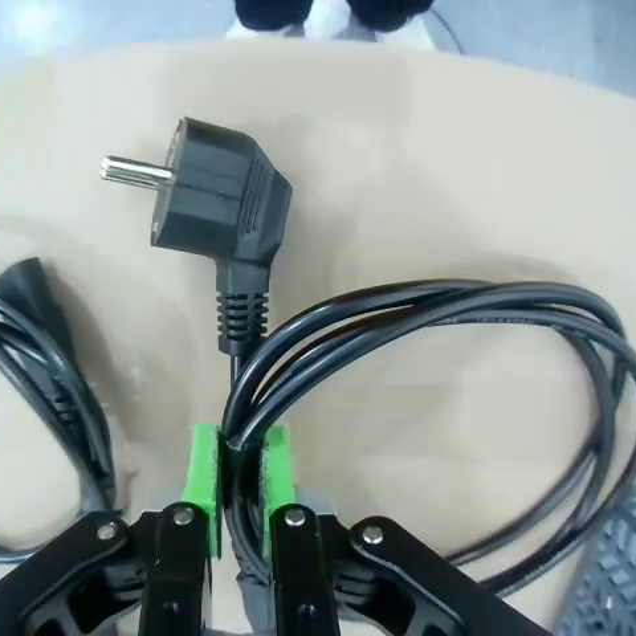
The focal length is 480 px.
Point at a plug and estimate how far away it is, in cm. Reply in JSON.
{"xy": [223, 198], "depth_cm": 12.2}
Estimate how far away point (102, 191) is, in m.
0.149
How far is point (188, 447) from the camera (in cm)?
17.4
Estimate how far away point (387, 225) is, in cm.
15.6
